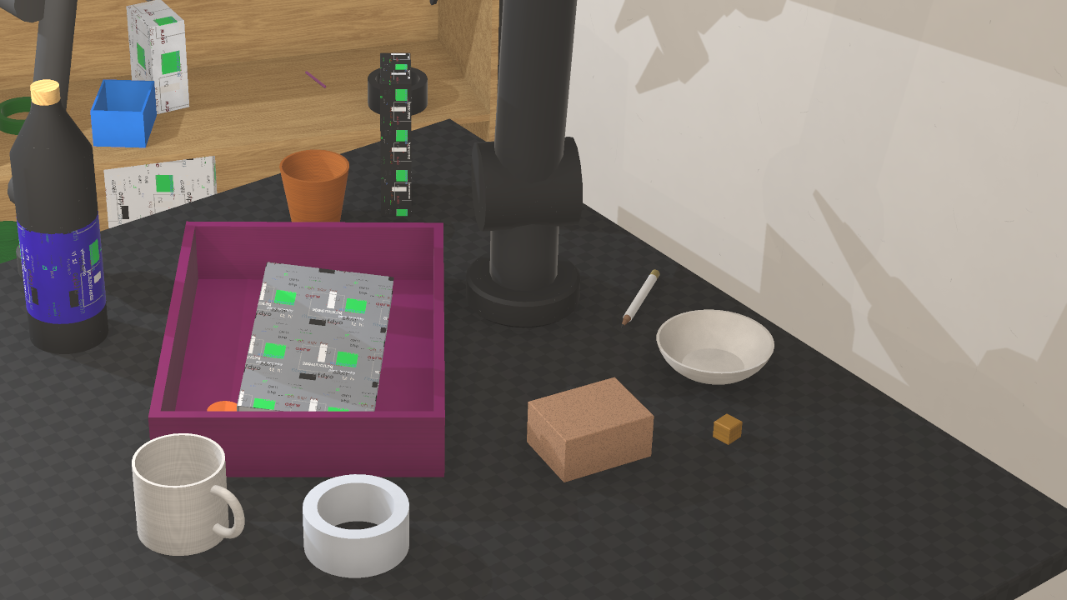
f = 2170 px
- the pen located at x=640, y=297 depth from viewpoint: 2.5 m
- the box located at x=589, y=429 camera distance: 2.2 m
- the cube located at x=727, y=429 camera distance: 2.3 m
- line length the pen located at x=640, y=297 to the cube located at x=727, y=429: 0.3 m
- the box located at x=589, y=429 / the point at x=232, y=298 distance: 0.5 m
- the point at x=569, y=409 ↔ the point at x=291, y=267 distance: 0.4 m
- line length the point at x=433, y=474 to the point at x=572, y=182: 0.4 m
